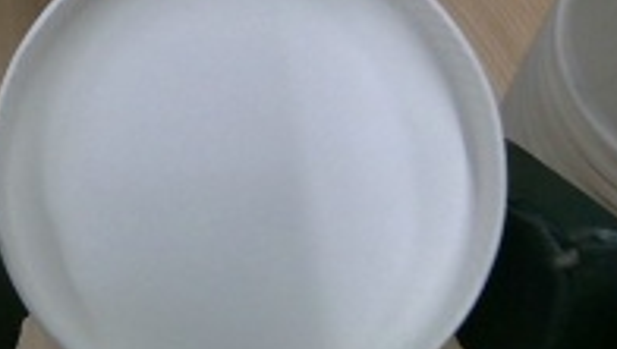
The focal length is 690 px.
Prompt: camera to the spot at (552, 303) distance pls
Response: Roughly 78 millimetres from the viewpoint.

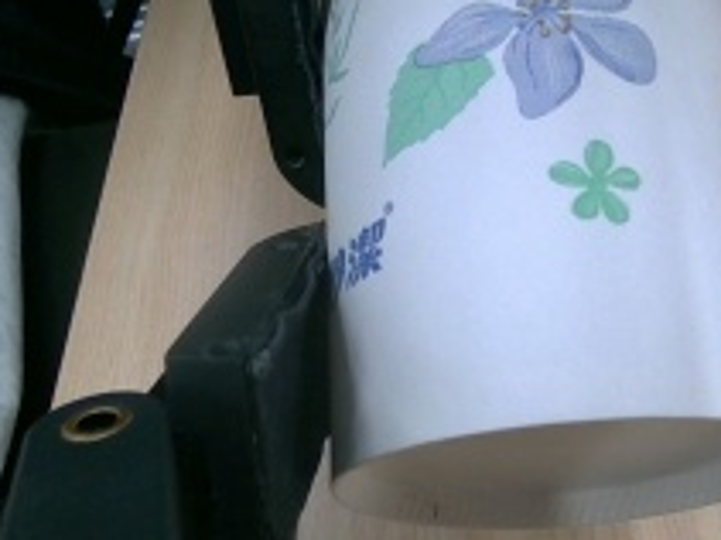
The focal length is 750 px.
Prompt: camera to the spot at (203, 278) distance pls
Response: Roughly 235 millimetres from the viewpoint.

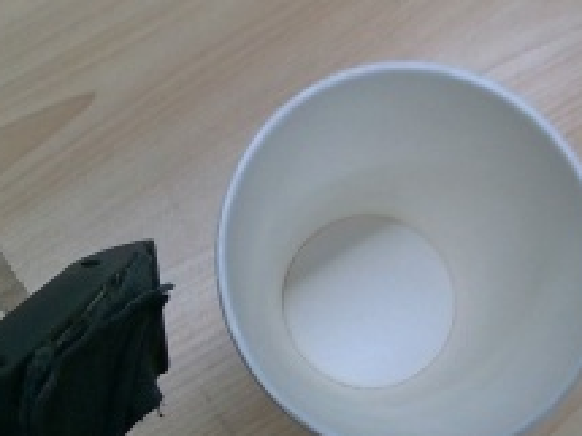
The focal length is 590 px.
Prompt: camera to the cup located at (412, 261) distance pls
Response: Roughly 182 millimetres from the viewpoint.

